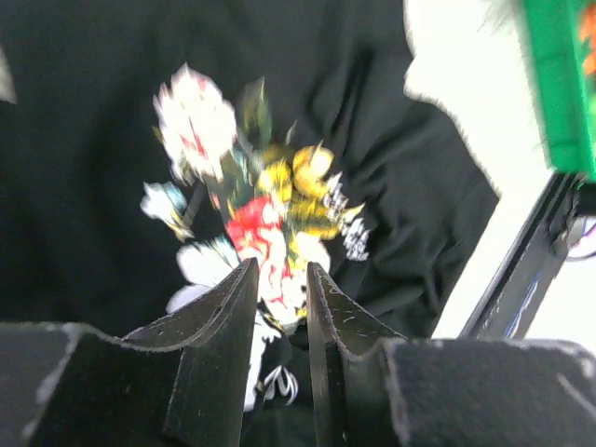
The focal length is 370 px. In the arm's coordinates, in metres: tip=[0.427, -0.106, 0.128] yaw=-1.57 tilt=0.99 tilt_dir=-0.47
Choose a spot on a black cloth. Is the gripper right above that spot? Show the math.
Black cloth: pixel (57, 160)
Going straight down, the gripper lands at: (233, 256)
Error right in the image: about -0.076 m
Error up in the image: about 0.046 m
Image right, in the arm's axes = (cos(yaw), sin(yaw)) = (cos(-1.57), sin(-1.57)) = (0.001, -1.000)
Image up, in the arm's axes = (-sin(yaw), cos(yaw)) = (1.000, 0.001)
Move = error right * image right + error up * image up = -0.076 * (0.001, -1.000) + 0.046 * (1.000, 0.001) = (0.046, 0.076) m
Target = tip + move = (0.427, -0.106) + (0.046, 0.076) = (0.473, -0.030) m
Length of the move = sqrt(0.046^2 + 0.076^2) = 0.089 m
Lined up (within 0.02 m)? 0.089 >= 0.02, so no
